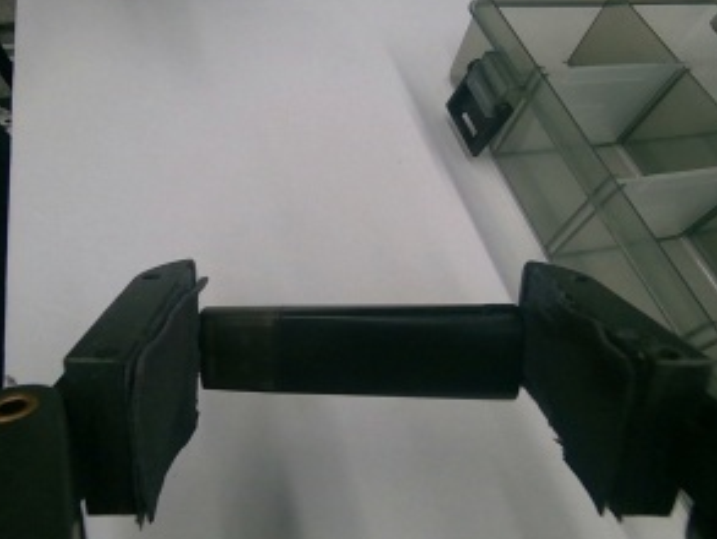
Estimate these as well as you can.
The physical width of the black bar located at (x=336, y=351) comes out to 1.4 cm.
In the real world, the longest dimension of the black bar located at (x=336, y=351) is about 5.1 cm.
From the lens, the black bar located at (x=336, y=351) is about 8.7 cm away.
